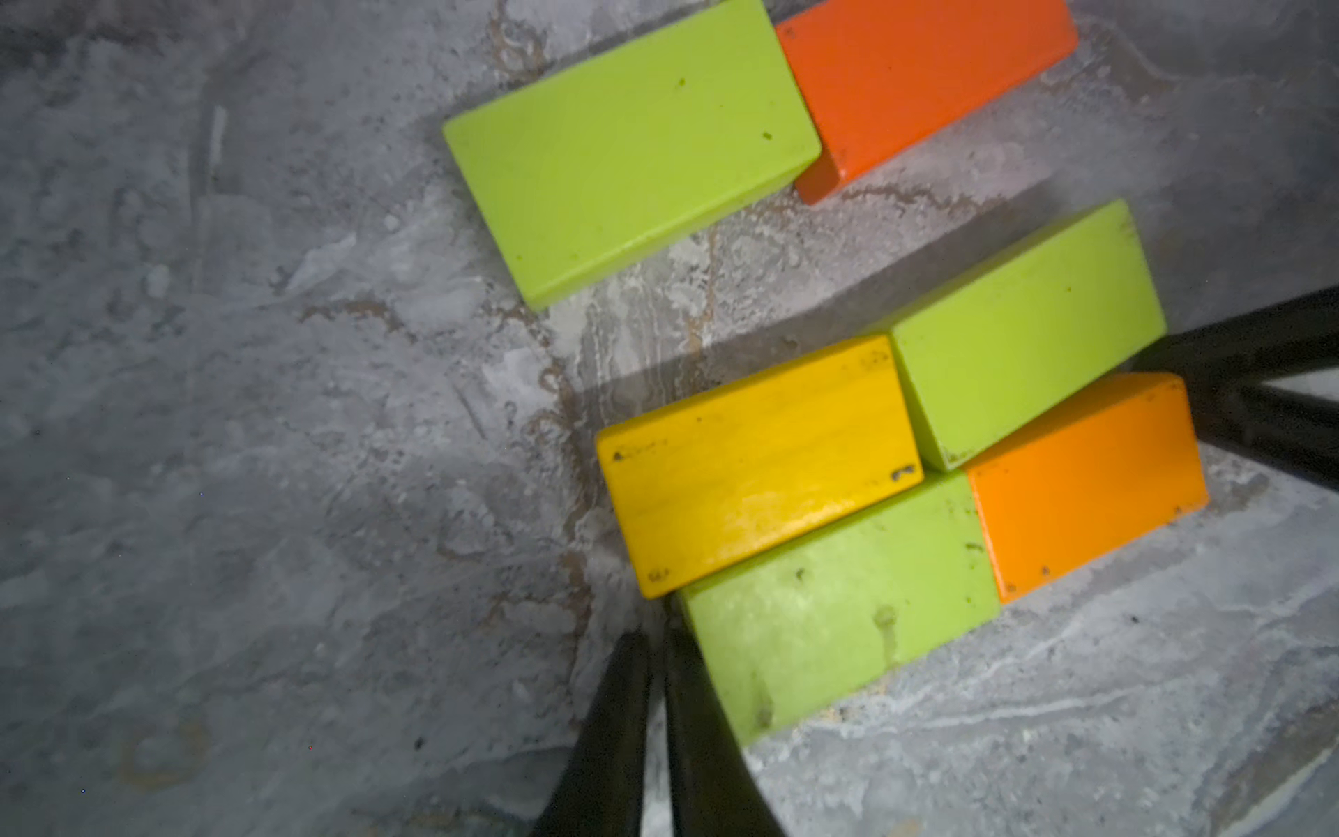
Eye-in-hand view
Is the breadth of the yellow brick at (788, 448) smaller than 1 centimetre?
no
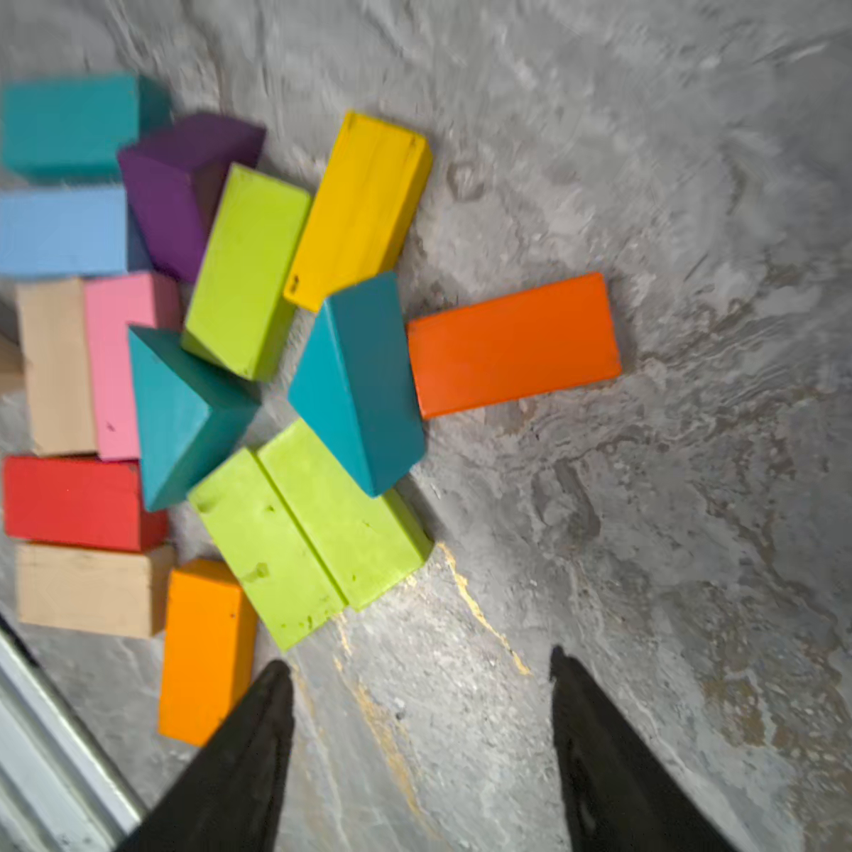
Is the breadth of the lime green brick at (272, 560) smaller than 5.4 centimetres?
yes
